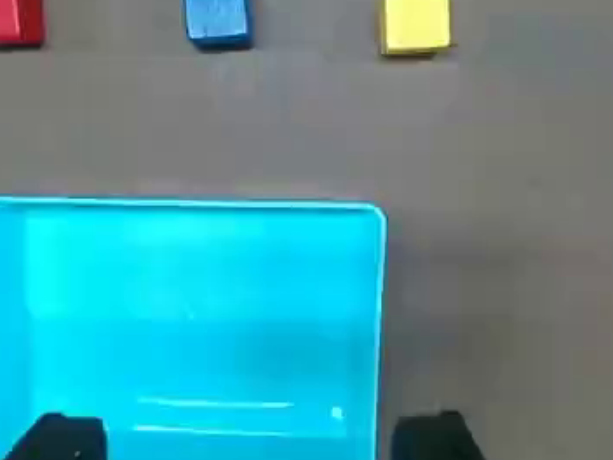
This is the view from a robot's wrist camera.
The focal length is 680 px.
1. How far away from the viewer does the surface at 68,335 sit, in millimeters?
610 mm
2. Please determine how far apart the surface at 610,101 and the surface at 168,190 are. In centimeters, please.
38.7 cm
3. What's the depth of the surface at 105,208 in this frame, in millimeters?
590 mm
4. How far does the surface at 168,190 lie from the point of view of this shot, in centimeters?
58.9 cm
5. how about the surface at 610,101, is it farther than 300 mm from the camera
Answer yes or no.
yes
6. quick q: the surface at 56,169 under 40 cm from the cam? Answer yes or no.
no
